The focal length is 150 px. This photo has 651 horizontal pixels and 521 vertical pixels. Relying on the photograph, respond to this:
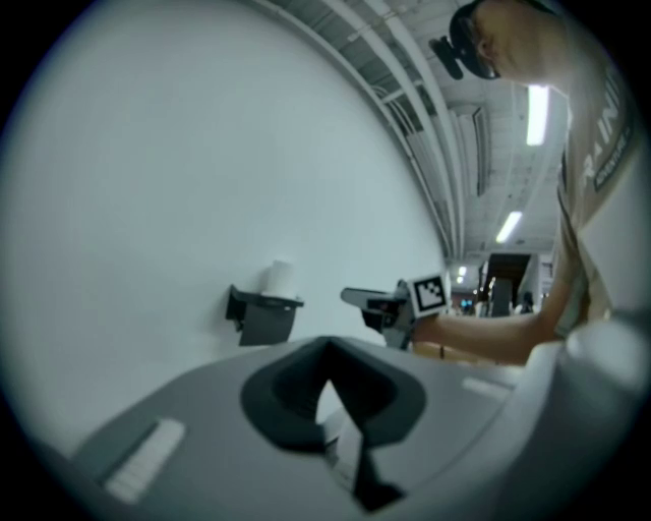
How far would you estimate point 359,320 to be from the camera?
755 mm

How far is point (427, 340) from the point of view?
0.757 ft

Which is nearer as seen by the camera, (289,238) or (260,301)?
(260,301)

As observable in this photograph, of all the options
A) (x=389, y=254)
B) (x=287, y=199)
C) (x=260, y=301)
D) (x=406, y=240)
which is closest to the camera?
(x=260, y=301)

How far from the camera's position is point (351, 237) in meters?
0.680

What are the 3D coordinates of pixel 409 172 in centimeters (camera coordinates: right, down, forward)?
(85.3, -91.4, 135.3)

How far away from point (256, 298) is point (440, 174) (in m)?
1.954

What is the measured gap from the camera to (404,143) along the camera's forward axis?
3.541 ft

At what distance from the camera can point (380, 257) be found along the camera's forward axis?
0.889 metres

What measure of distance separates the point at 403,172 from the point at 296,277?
1.376 m

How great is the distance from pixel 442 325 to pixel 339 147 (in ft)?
2.498

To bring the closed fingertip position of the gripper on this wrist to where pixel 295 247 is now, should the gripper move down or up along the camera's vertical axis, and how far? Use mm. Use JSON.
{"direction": "up", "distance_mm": 94}

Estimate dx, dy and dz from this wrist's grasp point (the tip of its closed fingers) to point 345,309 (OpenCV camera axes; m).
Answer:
(0.074, 0.169, 0.558)

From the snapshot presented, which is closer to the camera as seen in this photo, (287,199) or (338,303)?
(287,199)

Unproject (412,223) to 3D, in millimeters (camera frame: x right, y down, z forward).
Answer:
(823, -359, 1350)

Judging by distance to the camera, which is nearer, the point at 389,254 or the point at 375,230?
the point at 375,230

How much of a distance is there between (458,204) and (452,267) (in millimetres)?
3741

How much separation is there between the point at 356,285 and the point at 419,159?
1.573 metres

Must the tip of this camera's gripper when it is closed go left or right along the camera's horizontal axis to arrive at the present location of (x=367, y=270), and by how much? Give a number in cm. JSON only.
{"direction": "right", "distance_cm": 20.4}

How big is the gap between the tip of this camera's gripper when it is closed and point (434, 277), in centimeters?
20.2

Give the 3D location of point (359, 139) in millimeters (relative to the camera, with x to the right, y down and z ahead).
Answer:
(183, -681, 726)

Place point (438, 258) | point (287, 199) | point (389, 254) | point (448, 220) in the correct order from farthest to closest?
1. point (438, 258)
2. point (448, 220)
3. point (389, 254)
4. point (287, 199)

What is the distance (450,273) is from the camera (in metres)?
4.827

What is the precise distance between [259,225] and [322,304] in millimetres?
361

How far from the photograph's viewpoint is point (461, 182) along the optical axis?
1306 millimetres

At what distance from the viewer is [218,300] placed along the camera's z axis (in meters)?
0.328

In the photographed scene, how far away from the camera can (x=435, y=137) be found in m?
0.933
